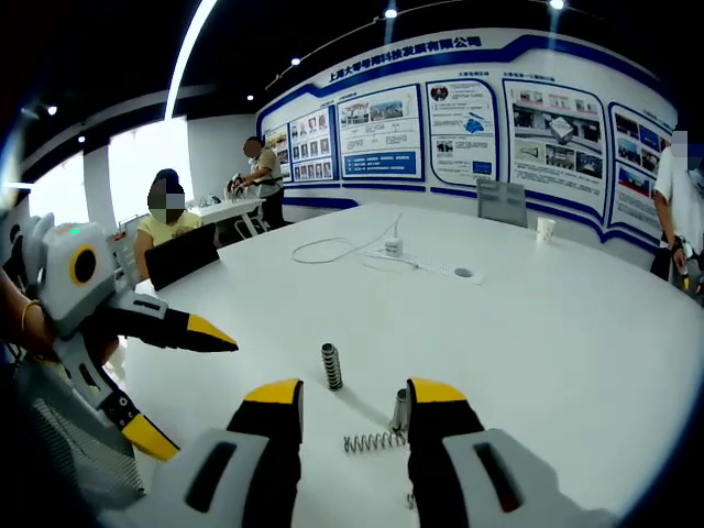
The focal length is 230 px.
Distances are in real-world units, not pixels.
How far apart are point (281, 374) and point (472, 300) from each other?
0.308 meters

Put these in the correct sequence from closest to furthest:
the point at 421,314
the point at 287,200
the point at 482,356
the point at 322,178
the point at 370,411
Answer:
the point at 370,411
the point at 482,356
the point at 421,314
the point at 322,178
the point at 287,200

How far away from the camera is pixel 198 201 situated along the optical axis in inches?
137.60

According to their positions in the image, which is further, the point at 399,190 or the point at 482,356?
the point at 399,190

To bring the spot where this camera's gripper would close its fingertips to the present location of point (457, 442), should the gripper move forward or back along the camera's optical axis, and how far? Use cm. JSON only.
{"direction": "back", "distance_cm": 7.2}

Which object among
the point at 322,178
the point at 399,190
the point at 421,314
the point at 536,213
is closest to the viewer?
the point at 421,314

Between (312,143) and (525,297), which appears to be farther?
(312,143)

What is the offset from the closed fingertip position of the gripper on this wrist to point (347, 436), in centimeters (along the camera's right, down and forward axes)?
(-1.2, 8.5, 4.3)

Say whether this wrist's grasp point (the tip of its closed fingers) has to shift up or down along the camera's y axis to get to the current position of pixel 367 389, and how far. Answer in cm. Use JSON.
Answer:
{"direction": "down", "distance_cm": 6.0}

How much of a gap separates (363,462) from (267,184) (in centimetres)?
260.3

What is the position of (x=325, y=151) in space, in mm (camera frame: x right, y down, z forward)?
(-435, -1694, 2914)

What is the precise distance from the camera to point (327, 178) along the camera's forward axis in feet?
10.184

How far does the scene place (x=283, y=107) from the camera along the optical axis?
309.7 cm

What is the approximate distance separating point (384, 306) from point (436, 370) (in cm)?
14.3

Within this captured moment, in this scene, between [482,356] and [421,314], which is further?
[421,314]

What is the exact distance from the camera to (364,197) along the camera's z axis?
279.1 cm

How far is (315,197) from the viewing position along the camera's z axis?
3.434 meters

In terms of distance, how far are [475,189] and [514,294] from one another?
186.0 centimetres

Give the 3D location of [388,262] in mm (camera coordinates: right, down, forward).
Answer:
(72, -21, 506)

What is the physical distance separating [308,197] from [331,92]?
1707 mm

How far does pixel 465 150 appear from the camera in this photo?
67.89 inches

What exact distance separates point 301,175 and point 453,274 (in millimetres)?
3550

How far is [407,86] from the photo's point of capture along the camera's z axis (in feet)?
5.799

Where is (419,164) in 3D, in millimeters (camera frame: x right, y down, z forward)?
(646, -1096, 2115)

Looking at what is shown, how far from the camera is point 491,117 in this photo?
140.8cm

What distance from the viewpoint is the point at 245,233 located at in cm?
215.4

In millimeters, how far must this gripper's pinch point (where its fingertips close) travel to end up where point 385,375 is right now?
123
